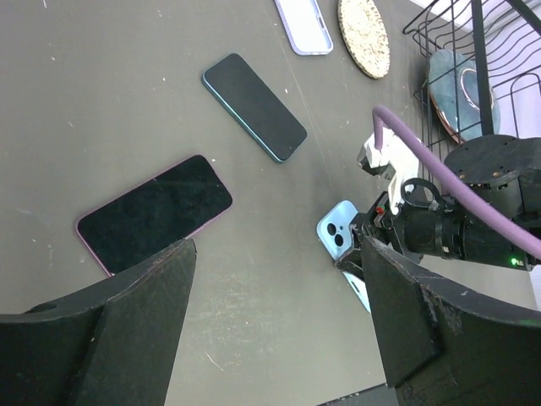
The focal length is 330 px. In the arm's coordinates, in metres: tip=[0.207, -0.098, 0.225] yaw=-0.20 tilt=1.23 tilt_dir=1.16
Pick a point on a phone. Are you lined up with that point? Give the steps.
Phone: pixel (232, 80)
Going straight down, the gripper lands at: (167, 278)
Gap right in the picture ~ 0.052 m
Gap up in the picture ~ 0.243 m
Picture right, in the arm's axes = (cos(yaw), sin(yaw)) = (cos(-0.20), sin(-0.20)) = (0.980, -0.199)
Picture up, in the arm's axes = (-sin(yaw), cos(yaw)) = (0.199, 0.980)
Move = gap right * picture right + gap up * picture up = 0.052 * (0.980, -0.199) + 0.243 * (0.199, 0.980) = (0.099, 0.228) m
Target = tip + move = (0.207, -0.098) + (0.099, 0.228) = (0.306, 0.130) m
Length of the move = sqrt(0.099**2 + 0.228**2) = 0.249 m
Lined up (within 0.02 m)? 0.249 >= 0.02, so no
